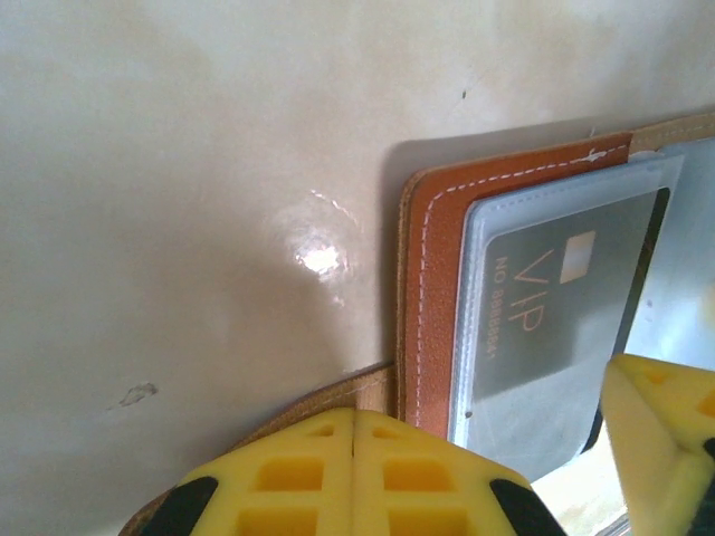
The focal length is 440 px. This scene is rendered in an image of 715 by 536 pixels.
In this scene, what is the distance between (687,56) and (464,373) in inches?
3.44

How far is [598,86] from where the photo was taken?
0.089 meters

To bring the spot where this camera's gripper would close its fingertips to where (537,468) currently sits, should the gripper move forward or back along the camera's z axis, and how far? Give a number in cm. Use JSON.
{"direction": "forward", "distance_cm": 3.2}

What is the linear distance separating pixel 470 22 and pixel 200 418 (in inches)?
3.13

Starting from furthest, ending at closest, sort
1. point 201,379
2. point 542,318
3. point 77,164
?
1. point 542,318
2. point 201,379
3. point 77,164

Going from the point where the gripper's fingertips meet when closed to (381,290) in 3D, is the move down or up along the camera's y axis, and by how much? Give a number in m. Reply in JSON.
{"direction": "up", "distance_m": 0.031}

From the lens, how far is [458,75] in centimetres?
7.2

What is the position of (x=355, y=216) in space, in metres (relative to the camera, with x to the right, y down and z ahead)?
(0.001, -0.009, 0.074)

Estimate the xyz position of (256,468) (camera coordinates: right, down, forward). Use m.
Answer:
(-0.015, 0.030, 0.068)

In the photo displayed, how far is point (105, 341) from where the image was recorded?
63 mm

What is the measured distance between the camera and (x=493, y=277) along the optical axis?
85 millimetres

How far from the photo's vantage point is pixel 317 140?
65mm

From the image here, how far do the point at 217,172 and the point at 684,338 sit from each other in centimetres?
14.3

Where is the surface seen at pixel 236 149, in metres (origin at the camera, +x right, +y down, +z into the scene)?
(-0.016, -0.017, 0.060)

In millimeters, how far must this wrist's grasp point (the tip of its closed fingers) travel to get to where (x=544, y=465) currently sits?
69

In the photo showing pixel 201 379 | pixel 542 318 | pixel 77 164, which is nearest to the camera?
pixel 77 164

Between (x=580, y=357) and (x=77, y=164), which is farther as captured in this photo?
(x=580, y=357)

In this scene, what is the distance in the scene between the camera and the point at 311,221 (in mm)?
71

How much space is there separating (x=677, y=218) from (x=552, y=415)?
5.9 cm

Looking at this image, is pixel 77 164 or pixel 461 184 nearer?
pixel 77 164

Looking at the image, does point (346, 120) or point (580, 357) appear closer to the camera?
point (346, 120)

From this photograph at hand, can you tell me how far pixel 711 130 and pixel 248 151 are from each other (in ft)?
0.392

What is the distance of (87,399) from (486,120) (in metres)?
0.080

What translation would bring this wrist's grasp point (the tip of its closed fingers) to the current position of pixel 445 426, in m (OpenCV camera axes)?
(0.021, 0.001, 0.005)

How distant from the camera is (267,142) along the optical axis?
6.2 cm

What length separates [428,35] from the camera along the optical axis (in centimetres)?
6.7

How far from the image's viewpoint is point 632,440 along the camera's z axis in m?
0.087
